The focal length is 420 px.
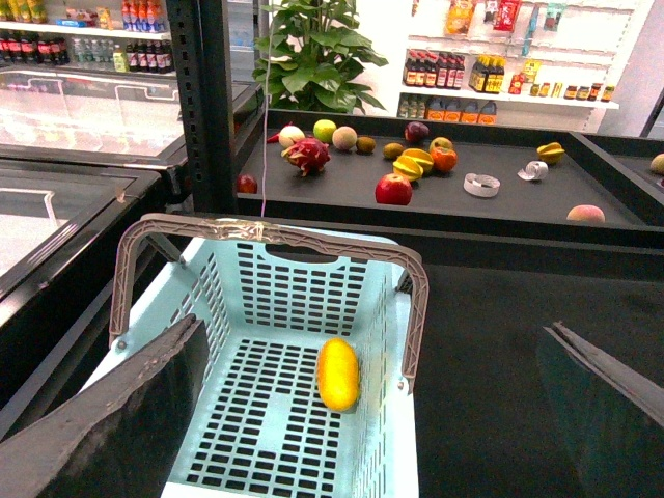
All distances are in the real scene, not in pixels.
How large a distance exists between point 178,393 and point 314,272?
52.9 centimetres

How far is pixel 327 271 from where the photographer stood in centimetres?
61.3

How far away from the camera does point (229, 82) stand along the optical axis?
0.79 m

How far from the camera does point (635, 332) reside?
2.458ft

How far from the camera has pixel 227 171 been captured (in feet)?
2.83

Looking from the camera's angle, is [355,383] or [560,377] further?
[355,383]

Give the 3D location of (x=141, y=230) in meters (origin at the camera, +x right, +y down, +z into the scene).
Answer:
(-0.174, -0.022, 0.379)

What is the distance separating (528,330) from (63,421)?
78.3cm

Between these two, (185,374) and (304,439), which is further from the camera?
(304,439)

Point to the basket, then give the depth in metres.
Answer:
(311, 274), 0.619 metres

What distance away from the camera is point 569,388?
0.09 metres

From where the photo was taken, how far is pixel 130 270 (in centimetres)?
38.4

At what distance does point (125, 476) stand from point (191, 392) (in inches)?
1.03

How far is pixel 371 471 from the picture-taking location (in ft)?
1.29

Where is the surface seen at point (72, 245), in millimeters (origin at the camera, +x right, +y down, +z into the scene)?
(-380, -14, 602)

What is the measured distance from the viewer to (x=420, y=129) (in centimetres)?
149.0

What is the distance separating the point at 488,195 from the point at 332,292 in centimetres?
76.9

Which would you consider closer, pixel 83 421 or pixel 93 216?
pixel 83 421
